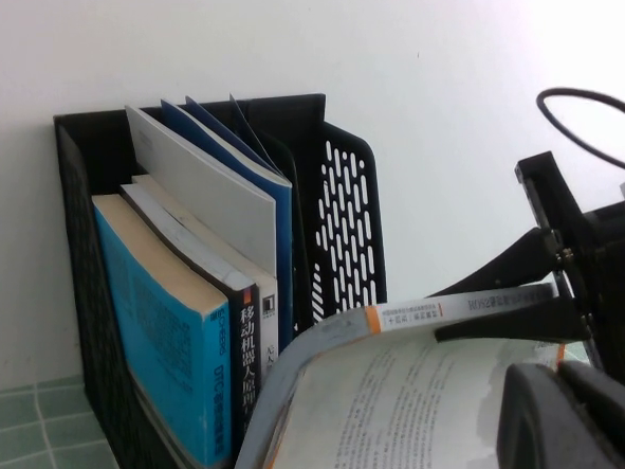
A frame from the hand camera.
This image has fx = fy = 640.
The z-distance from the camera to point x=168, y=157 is 45 cm.
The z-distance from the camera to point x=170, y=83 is 55 cm.
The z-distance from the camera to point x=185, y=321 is 35 cm.
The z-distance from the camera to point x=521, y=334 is 30 cm.
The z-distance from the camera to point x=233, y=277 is 36 cm.
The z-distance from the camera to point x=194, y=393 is 37 cm.
